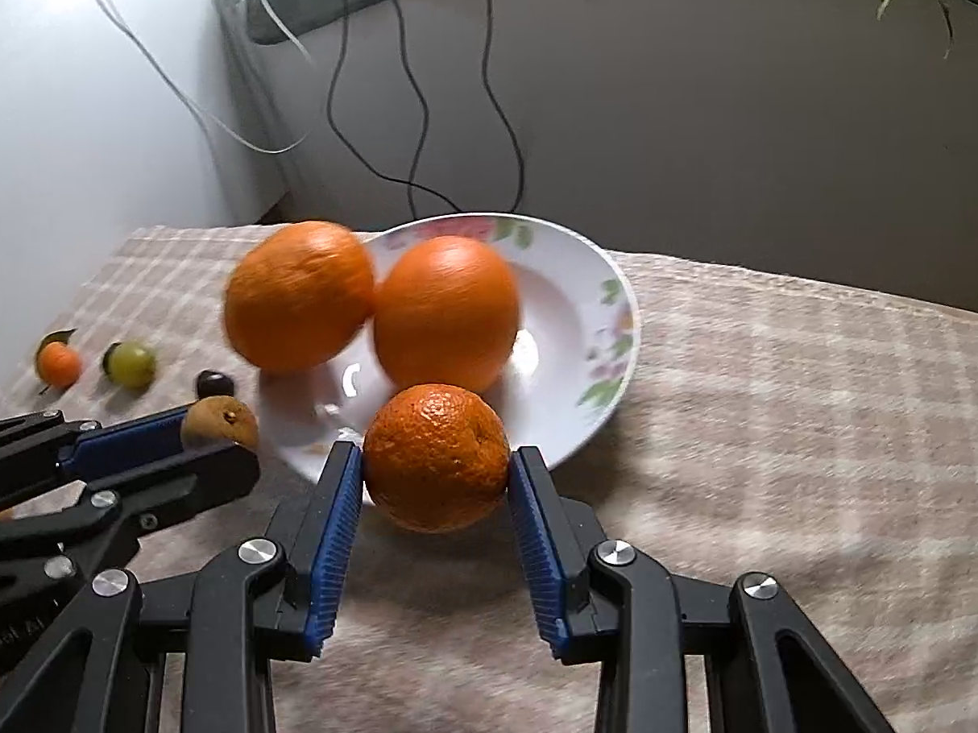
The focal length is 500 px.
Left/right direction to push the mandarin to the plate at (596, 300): right.
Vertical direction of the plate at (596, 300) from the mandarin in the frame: up
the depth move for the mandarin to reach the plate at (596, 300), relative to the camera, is farther
